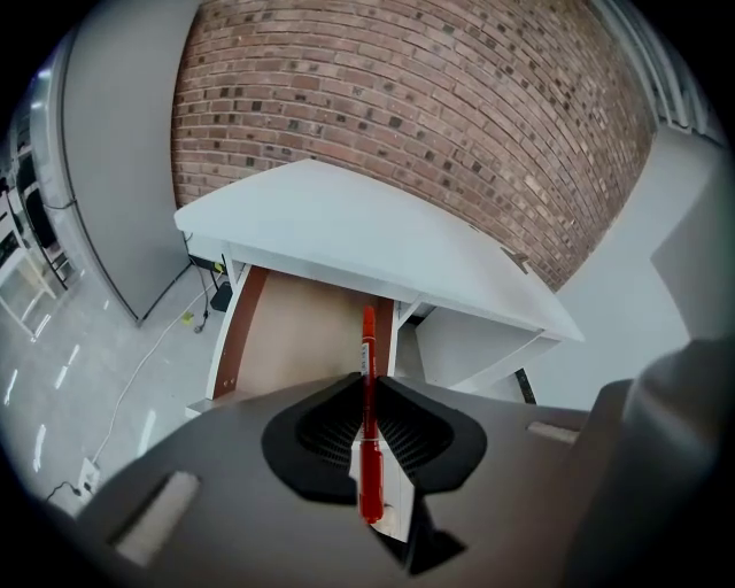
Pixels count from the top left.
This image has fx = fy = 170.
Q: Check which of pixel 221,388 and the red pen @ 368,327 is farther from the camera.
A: pixel 221,388
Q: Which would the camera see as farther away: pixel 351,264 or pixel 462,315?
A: pixel 462,315
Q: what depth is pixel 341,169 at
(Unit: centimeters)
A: 55.9
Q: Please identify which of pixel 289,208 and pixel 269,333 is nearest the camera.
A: pixel 289,208
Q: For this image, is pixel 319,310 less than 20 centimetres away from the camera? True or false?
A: false
